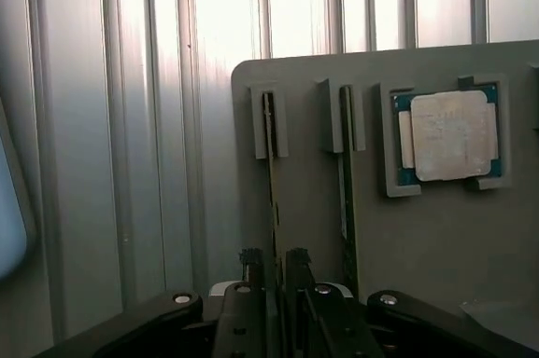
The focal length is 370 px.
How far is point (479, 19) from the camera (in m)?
0.204
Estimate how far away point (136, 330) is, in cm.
8.4
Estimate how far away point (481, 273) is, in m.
0.199
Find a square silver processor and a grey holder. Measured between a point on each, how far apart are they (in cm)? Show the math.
Square silver processor: at (444, 135), depth ≈ 18.1 cm
Grey holder: at (436, 254), depth ≈ 19.8 cm
Offset in the image plane ≈ 6.5 cm
Depth offset = 19.8 − 18.1 = 1.7 cm
Straight-line distance = √(offset in the image plane² + depth offset²) = √(6.5² + 1.7²) = 6.7 cm
